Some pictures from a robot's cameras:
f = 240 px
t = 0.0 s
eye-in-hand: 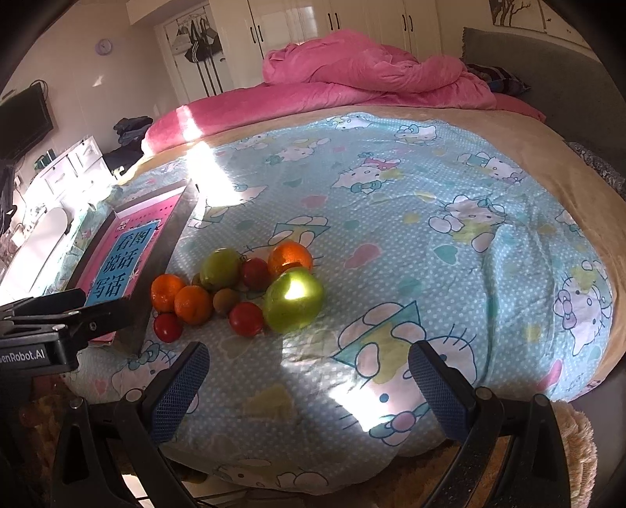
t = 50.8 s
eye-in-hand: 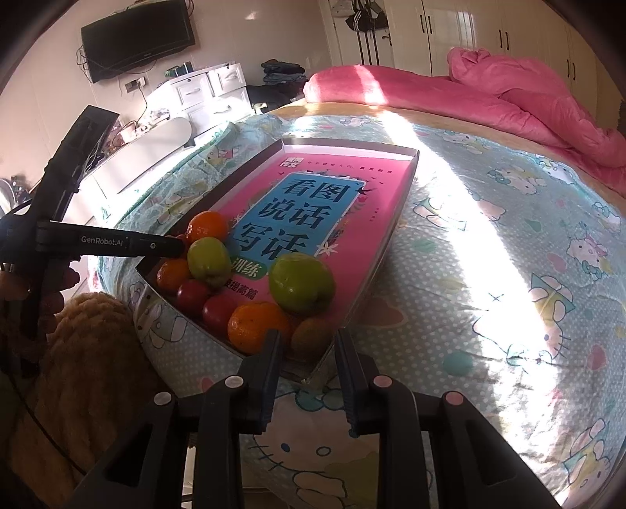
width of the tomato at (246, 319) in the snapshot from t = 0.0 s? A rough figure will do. 3 cm.
